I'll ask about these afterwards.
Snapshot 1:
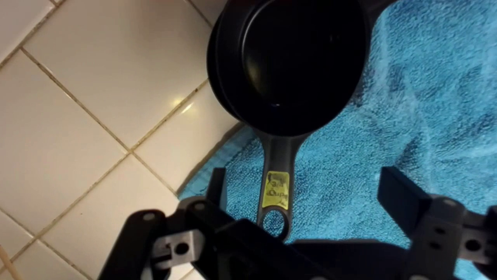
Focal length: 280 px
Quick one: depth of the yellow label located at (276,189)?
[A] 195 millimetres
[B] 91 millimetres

A

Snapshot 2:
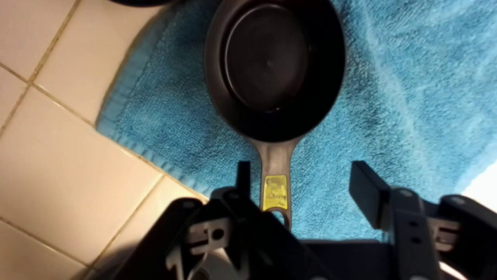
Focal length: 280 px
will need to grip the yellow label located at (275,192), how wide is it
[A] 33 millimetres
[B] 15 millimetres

B

